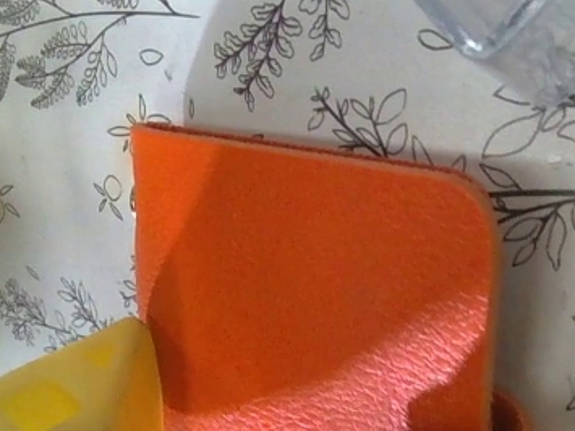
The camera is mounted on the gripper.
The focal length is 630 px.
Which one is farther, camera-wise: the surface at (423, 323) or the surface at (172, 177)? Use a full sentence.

From the camera's viewpoint, the farther of the surface at (423, 323) and the surface at (172, 177) is the surface at (172, 177).

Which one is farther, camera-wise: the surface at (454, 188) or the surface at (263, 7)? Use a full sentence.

From the camera's viewpoint, the farther of the surface at (454, 188) and the surface at (263, 7) is the surface at (263, 7).

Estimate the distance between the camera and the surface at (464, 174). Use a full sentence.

In camera coordinates, the surface at (464, 174) has a depth of 8.9 cm.

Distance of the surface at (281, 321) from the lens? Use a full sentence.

The camera depth at the surface at (281, 321) is 10.0 cm.

